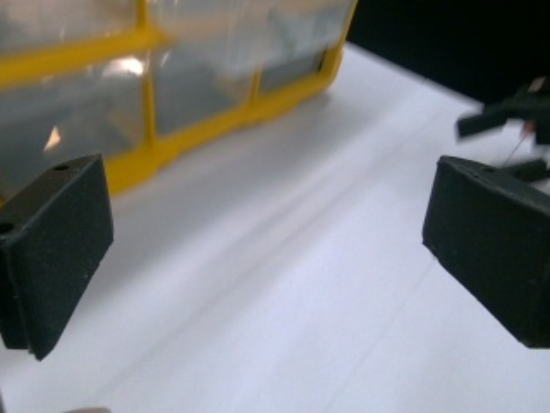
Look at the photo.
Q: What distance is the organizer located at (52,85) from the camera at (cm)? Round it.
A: 20 cm
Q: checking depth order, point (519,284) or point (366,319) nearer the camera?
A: point (519,284)
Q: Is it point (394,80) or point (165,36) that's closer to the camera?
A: point (165,36)
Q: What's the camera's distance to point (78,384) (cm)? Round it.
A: 19 cm
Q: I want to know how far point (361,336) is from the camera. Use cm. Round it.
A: 25 cm
